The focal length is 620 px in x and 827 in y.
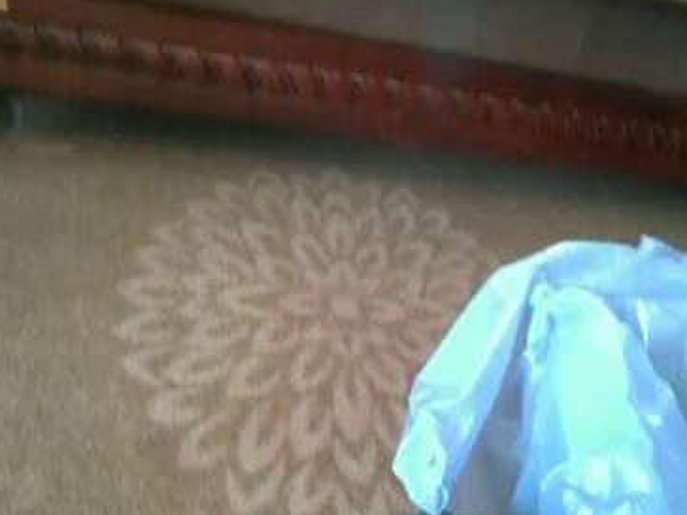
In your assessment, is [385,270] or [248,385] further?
[385,270]

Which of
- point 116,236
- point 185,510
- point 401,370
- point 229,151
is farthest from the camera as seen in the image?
point 229,151

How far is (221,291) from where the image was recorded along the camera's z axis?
2.159 feet

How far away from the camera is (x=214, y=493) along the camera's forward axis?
49.4 cm

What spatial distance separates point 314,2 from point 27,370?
15.50 inches

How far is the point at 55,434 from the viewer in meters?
0.514

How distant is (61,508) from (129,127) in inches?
18.16

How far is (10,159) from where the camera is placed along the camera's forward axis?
76.3 centimetres

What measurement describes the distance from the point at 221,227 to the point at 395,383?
25.9 cm

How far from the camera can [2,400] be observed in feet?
1.742

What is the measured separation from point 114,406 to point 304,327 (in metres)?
0.190

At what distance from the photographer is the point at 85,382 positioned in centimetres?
55.6

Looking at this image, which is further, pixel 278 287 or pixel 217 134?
pixel 217 134

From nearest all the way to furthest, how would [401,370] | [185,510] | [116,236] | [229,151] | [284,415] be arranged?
1. [185,510]
2. [284,415]
3. [401,370]
4. [116,236]
5. [229,151]

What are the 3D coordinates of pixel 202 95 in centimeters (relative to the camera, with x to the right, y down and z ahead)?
(-15.4, -13.4, 71.7)

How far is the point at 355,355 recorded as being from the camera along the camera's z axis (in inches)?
24.43

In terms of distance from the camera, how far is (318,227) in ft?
2.489

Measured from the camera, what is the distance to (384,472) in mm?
531

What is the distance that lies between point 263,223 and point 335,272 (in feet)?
0.342

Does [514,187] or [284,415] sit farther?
[514,187]

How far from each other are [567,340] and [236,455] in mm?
366

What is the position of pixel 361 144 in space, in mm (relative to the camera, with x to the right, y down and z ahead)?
(29, -121, 904)

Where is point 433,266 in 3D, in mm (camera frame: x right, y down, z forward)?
(110, 9, 738)
